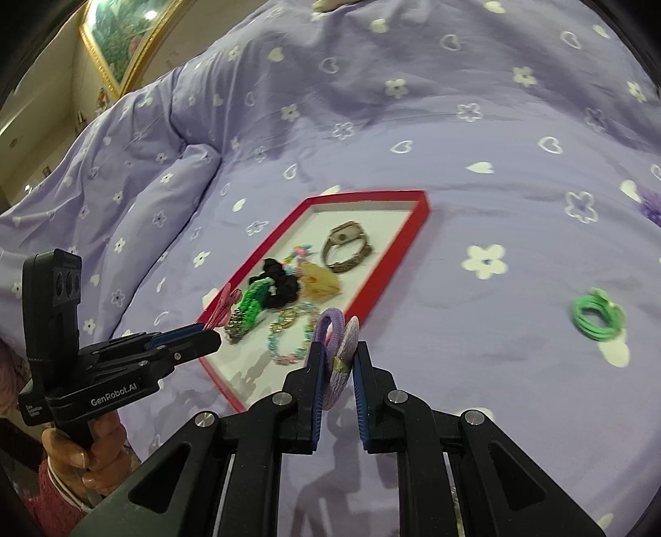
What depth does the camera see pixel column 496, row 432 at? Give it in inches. 2.2 inches
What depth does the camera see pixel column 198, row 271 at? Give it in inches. 17.3 inches
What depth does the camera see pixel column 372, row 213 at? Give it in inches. 12.9 inches
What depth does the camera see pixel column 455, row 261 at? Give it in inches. 8.6 inches
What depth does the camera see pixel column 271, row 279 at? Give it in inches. 11.1 inches
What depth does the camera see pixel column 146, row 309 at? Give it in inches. 17.7 inches
